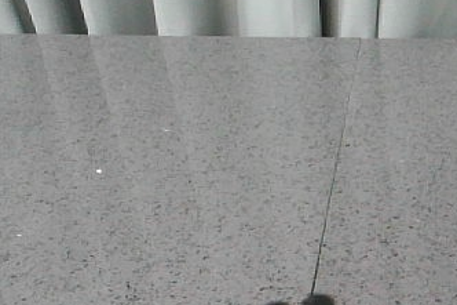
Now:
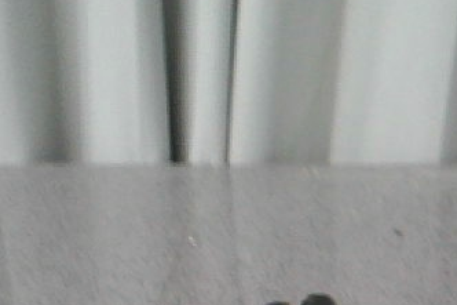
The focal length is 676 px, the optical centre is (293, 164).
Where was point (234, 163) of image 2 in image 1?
[384, 39]
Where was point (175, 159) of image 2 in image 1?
[325, 31]
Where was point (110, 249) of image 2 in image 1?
[276, 147]
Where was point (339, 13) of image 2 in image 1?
out of view
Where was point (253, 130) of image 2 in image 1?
[405, 5]
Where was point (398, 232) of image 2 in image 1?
out of view
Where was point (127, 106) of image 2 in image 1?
out of view
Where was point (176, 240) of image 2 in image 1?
[334, 140]
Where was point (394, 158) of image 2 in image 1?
out of view
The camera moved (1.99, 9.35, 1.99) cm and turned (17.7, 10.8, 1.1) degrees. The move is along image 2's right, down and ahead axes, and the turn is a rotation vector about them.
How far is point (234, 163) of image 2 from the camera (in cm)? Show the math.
Match in image 1: (384, 39)
Lens distortion: small
Corrected for the turn = (384, 39) rotated by (-17.7, -10.8, -1.1) degrees = (254, 250)
Shift in y = 250 - 163 = 87 px
Pixels from centre = 250 - 164 = 86 px
Depth = (focal length * move down - pixels from centre * move ahead) / shift = (676 * 9.35 - 86 * 1.99) / 87 = (6320.6 - 171.14) / 87 = 6149.46 / 87 = 70.7 cm
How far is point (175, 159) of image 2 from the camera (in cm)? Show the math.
Match in image 1: (325, 31)
Lens distortion: small
Corrected for the turn = (325, 31) rotated by (-17.7, -10.8, -1.1) degrees = (196, 243)
Shift in y = 243 - 159 = 84 px
Pixels from centre = 243 - 164 = 79 px
Depth = (focal length * move down - pixels from centre * move ahead) / shift = (676 * 9.35 - 79 * 1.99) / 84 = (6320.6 - 157.21) / 84 = 6163.39 / 84 = 73.4 cm
